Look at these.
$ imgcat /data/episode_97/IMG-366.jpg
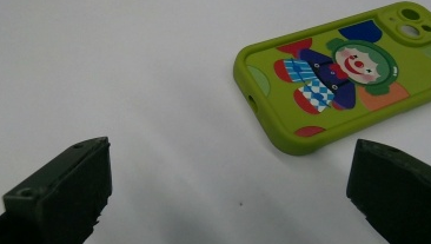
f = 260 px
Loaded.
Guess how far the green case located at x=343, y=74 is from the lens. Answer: 15.9cm
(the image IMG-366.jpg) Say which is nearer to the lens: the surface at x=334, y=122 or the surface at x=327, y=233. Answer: the surface at x=327, y=233
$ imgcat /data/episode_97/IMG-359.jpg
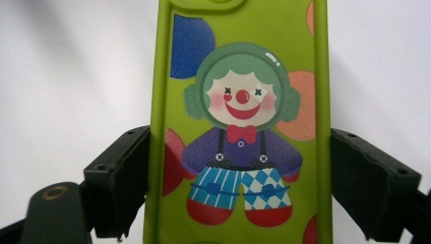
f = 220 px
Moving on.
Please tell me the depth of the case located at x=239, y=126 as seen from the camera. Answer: 8.6cm
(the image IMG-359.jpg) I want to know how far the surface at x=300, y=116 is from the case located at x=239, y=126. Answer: 2.4cm
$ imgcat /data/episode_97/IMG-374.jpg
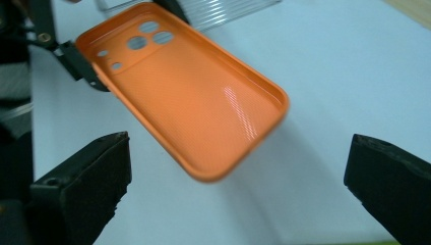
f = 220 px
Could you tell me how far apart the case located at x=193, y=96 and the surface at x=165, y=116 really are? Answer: 2.3cm
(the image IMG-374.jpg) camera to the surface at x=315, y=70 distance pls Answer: 26.6cm
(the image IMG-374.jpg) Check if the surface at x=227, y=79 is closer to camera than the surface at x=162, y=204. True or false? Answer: true
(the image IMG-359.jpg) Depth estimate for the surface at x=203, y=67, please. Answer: 8.8cm
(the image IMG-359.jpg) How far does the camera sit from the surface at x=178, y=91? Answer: 8.8cm
